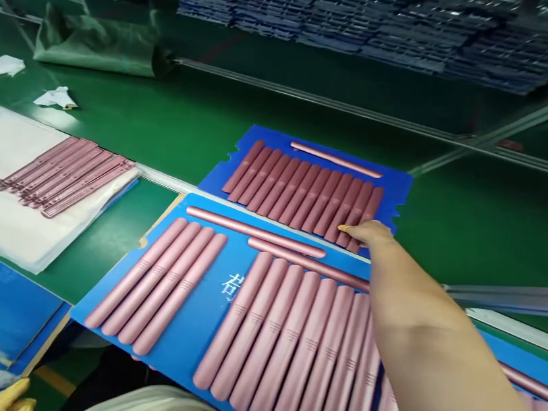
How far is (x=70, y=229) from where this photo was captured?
340mm

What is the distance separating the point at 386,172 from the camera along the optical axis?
0.763 m

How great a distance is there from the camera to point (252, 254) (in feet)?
1.330

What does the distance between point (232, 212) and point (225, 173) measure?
205 mm

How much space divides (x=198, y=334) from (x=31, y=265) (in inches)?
14.98

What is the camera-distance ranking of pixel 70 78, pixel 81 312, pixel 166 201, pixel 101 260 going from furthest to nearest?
pixel 70 78 → pixel 166 201 → pixel 101 260 → pixel 81 312

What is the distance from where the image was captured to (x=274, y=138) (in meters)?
0.691

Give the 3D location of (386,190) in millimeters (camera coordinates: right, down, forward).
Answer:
(276, -49, 732)

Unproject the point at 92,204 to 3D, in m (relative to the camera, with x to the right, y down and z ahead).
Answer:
(-0.404, -0.008, 0.386)

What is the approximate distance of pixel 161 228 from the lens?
0.365m

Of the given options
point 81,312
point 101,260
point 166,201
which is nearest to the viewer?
point 81,312

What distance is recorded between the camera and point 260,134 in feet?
2.255

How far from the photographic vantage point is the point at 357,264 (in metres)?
0.447

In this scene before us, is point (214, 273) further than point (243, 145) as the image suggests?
No

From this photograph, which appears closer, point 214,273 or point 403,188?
point 214,273

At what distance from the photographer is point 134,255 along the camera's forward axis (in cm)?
32.0

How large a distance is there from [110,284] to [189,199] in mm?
259

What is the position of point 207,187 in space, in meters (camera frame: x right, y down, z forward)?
(-0.166, -0.065, 0.535)

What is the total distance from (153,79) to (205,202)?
0.682 meters

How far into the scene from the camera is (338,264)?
0.435 meters

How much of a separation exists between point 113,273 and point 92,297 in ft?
0.186

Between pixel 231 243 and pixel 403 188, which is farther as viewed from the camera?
pixel 403 188

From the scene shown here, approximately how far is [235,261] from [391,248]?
23.8 centimetres
